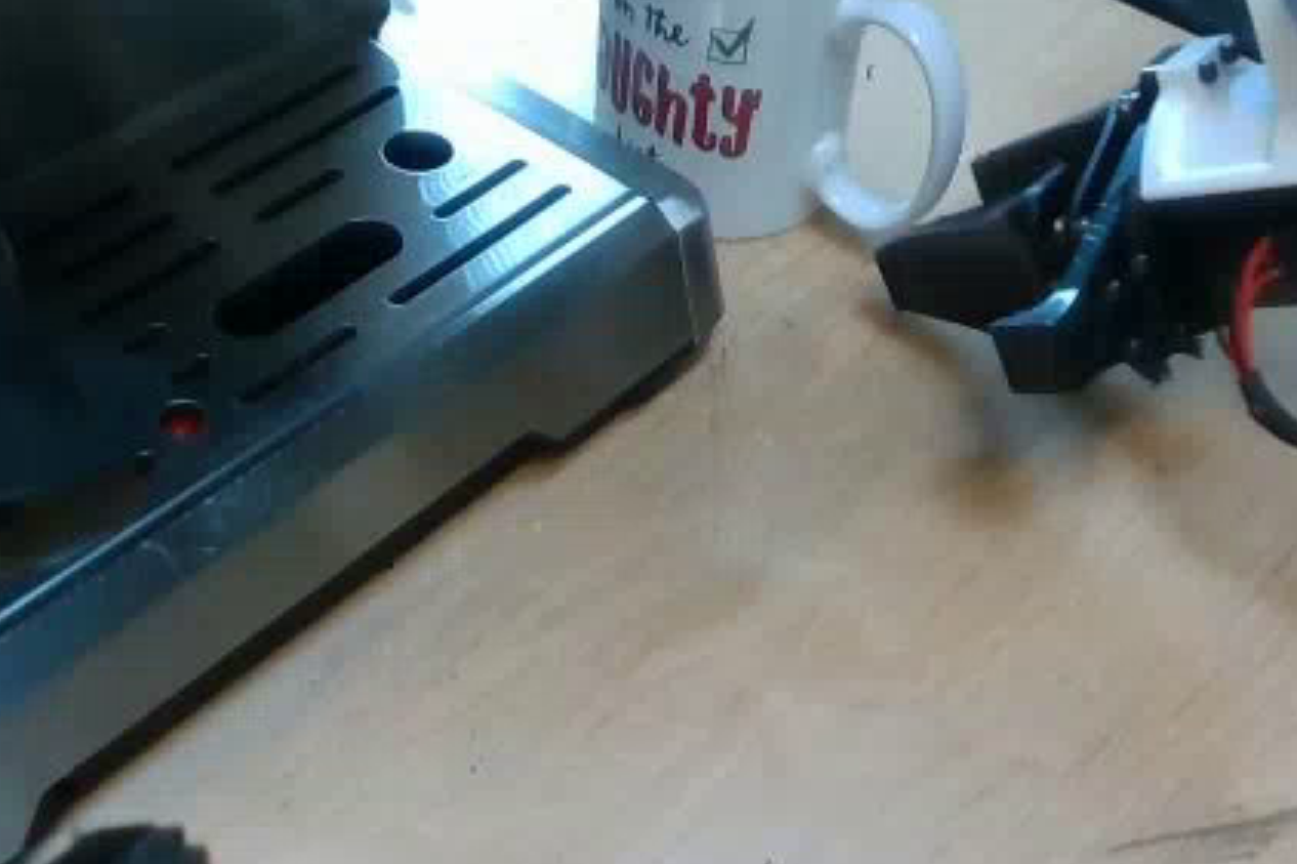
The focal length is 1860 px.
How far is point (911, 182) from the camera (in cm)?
60.5
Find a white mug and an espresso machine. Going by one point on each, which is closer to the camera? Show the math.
White mug: pixel (729, 38), depth ~ 52.0 cm
Espresso machine: pixel (192, 333), depth ~ 44.0 cm
Depths: 44.0 < 52.0
Closer: espresso machine
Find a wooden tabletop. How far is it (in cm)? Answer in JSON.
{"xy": [898, 730], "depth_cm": 45.1}
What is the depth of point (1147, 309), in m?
0.466
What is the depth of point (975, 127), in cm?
62.9
